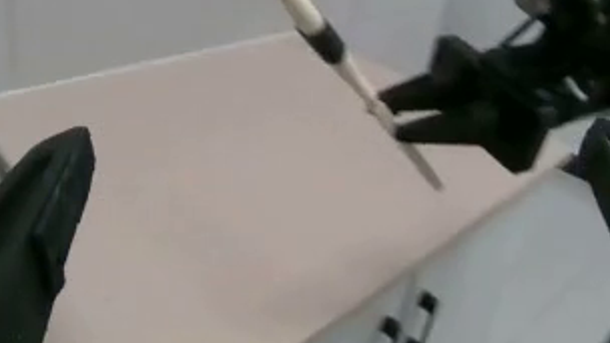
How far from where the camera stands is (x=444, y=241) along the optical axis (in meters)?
0.783

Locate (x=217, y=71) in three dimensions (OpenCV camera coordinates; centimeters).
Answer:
(-14.6, -16.8, 110.9)

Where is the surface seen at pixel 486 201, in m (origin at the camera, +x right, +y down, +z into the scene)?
(0.245, 0.041, 0.892)

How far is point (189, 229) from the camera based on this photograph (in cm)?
70.8

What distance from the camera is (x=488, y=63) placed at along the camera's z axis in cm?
48.1

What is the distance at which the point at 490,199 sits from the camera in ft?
2.936

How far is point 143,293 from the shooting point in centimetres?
60.9

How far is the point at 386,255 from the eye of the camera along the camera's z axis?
2.405ft

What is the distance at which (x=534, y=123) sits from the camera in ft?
1.527

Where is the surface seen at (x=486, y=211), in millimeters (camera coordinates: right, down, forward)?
(237, 53, 865)

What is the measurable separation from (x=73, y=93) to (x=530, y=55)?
68.0 cm

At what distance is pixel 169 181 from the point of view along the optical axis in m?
0.782

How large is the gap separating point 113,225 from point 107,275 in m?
0.080

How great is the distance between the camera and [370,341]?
805 mm

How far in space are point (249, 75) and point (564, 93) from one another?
28.18 inches
